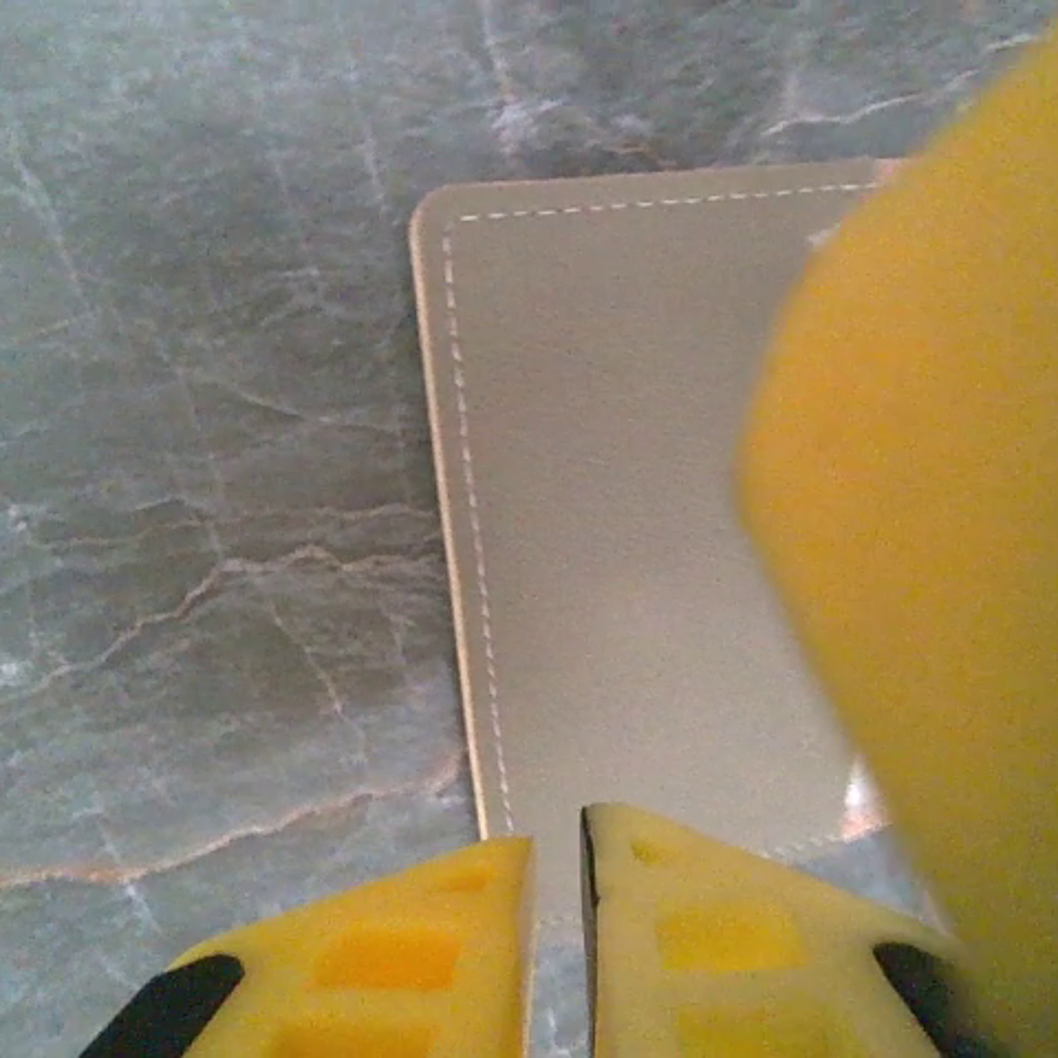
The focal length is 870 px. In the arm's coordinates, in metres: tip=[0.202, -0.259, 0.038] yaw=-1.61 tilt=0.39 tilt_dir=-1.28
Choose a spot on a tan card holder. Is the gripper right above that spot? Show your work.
Tan card holder: at (598, 309)
Going straight down, the gripper lands at: (479, 714)
Error right in the picture ≈ 0.018 m
Error up in the picture ≈ 0.055 m
Picture right, in the arm's axes = (cos(yaw), sin(yaw)) = (cos(-1.61), sin(-1.61)) = (-0.039, -0.999)
Picture up, in the arm's axes = (-sin(yaw), cos(yaw)) = (0.999, -0.039)
Move = error right * picture right + error up * picture up = 0.018 * (-0.039, -0.999) + 0.055 * (0.999, -0.039) = (0.054, -0.020) m
Target = tip + move = (0.202, -0.259) + (0.054, -0.020) = (0.256, -0.279) m
Length of the move = sqrt(0.054^2 + (-0.020)^2) = 0.058 m
Lined up (within 0.02 m)? 0.058 >= 0.02, so no
